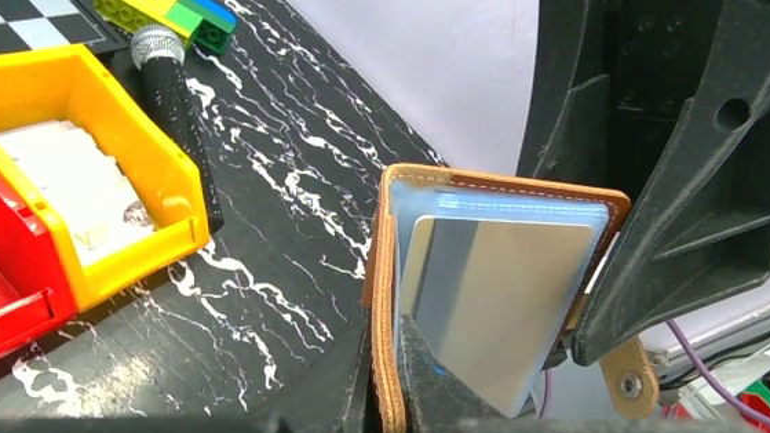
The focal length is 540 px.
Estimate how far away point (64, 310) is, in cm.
35.1
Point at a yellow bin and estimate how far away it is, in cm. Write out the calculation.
Location: (10, 91)
Endpoints: (16, 54), (157, 268)
Apparent size = sqrt((157 - 16)^2 + (268 - 54)^2) = 256 px
Physical size: about 18.3 cm
Depth = focal length * physical size / apparent size = 540 * 18.3 / 256 = 38.6 cm
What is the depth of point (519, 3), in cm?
67.7
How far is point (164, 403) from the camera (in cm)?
39.3
